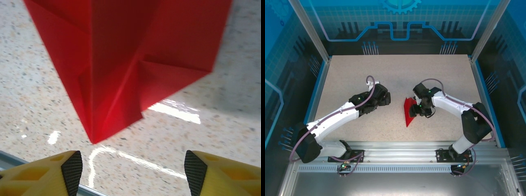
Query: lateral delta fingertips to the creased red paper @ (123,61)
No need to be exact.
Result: Left by 7 mm
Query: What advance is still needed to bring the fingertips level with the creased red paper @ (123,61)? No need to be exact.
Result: 45 mm
